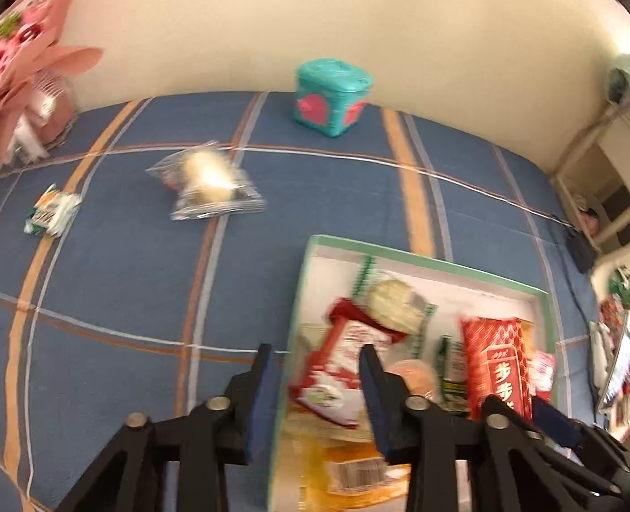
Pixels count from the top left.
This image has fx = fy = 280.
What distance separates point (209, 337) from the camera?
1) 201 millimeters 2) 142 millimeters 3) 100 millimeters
1) 201 millimeters
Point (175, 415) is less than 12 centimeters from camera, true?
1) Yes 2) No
2) No
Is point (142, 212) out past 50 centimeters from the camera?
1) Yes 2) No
2) No
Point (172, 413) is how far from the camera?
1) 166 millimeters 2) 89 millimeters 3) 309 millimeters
1) 166 millimeters
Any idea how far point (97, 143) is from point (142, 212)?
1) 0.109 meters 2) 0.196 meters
2) 0.196 meters
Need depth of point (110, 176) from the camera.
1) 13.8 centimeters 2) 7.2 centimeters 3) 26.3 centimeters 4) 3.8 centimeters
3) 26.3 centimeters
